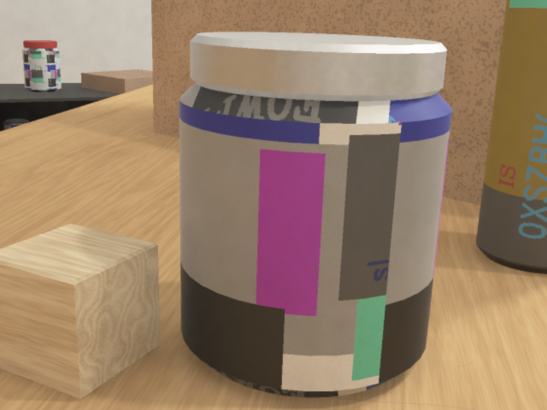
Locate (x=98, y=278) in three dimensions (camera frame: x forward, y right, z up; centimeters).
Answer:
(19.5, -5.2, -2.2)

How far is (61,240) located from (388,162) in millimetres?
111

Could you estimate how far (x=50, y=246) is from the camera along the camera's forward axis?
0.695ft

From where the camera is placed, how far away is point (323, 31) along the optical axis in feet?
1.536

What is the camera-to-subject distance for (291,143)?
17.5 centimetres

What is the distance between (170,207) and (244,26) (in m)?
0.194

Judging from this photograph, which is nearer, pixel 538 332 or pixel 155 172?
pixel 538 332

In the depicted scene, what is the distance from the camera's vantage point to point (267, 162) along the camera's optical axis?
178 millimetres

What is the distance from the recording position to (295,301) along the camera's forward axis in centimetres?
18.7

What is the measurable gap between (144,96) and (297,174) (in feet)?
2.323

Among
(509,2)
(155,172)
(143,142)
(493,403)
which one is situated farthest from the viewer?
(143,142)

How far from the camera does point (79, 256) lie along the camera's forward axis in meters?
0.204

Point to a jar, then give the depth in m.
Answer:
[310, 207], 0.179 m

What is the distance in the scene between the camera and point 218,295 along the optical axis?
0.648 feet

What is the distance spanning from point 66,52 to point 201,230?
3.372 metres

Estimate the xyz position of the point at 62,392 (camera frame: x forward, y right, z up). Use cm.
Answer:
(20.0, -6.4, -5.7)

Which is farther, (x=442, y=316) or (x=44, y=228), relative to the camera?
(x=44, y=228)

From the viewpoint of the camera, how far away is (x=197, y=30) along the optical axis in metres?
0.552
